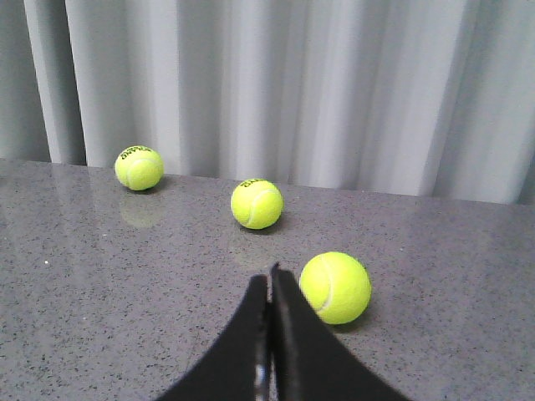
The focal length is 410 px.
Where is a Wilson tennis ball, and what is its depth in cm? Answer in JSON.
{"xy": [335, 284], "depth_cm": 36.9}
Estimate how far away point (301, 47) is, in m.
0.62
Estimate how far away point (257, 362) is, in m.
0.07
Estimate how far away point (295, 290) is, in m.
0.10
